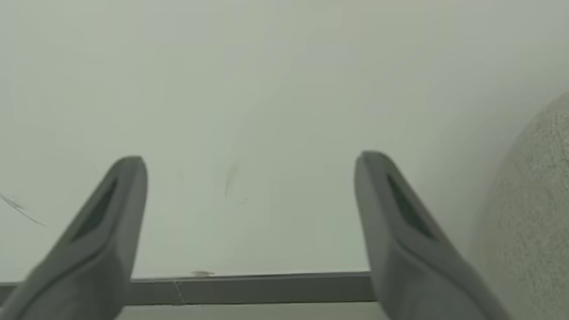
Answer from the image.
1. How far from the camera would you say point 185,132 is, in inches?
Estimated at 18.6 in.
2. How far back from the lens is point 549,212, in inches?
10.3 in from the camera.
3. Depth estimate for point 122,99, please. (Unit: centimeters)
It's 45.6 cm away.
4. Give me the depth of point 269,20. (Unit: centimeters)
Roughly 39.9 cm from the viewpoint.
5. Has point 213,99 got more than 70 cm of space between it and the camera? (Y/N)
N
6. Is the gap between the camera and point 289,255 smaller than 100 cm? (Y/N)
Y
